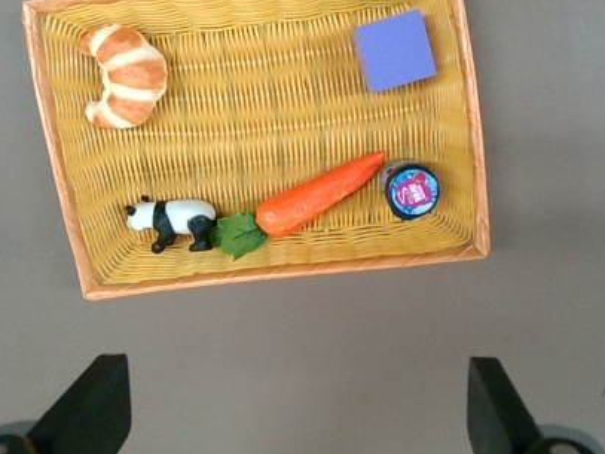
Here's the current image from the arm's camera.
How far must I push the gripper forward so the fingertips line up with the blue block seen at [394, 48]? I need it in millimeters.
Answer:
365
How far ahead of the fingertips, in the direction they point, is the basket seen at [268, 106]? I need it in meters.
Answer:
0.429
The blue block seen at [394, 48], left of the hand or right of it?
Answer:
right
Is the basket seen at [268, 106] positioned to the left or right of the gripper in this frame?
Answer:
left
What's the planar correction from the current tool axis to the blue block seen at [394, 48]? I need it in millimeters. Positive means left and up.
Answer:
-63, 142
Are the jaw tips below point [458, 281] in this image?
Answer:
yes
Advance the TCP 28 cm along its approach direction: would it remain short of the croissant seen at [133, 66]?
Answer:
yes
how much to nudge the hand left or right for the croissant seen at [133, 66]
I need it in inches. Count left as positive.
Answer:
7.0
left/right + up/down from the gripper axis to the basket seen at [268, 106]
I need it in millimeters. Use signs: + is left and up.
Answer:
58, 92
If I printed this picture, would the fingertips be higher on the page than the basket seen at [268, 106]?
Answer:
no
